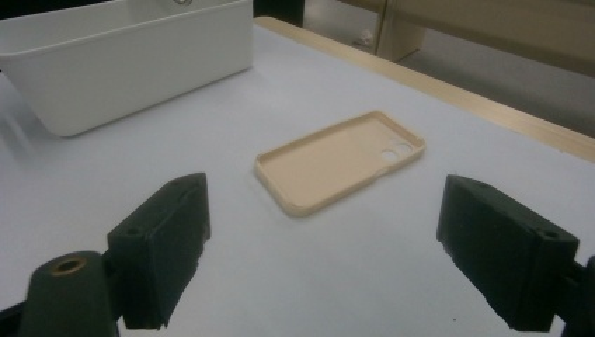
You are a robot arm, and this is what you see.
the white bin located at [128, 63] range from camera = 319 mm
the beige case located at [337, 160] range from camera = 305 mm
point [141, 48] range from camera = 319 mm
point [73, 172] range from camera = 287 mm
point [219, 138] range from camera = 328 mm
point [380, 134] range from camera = 339 mm
